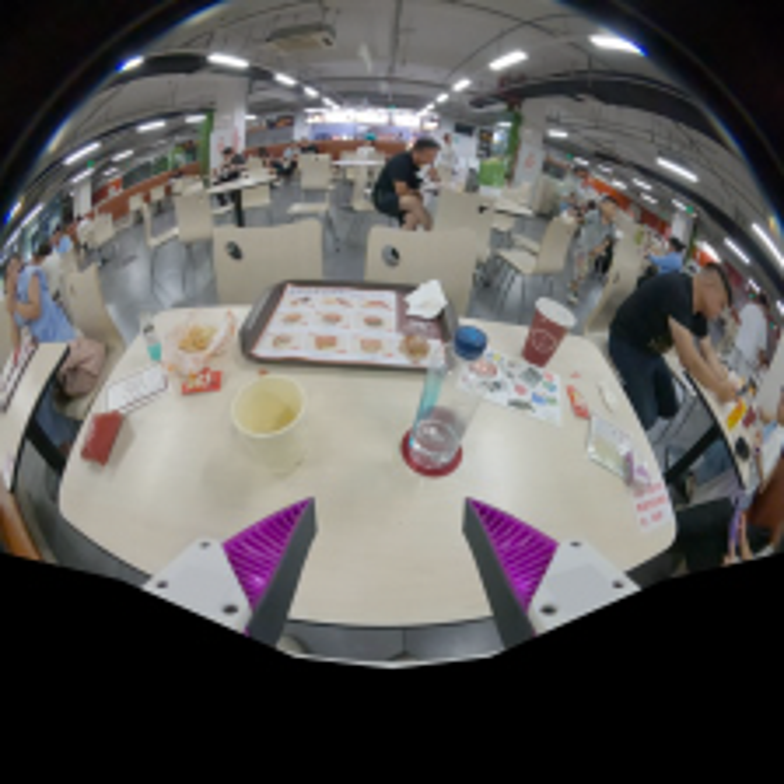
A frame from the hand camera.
> If a depth cutoff kept only the closer of the red cup @ [551, 323] and the bottle @ [453, 393], would the red cup @ [551, 323] be kept? Format: JSON
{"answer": "no"}
> If the arm must stay on the far side of the bottle @ [453, 393] from the yellowish cup @ [267, 414], which side of the bottle @ [453, 393] should it be on, left or right? Format: JSON
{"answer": "right"}
> If the image were rotated 90 degrees clockwise, would the bottle @ [453, 393] be above or below the yellowish cup @ [267, 414]? Format: JSON
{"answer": "below"}
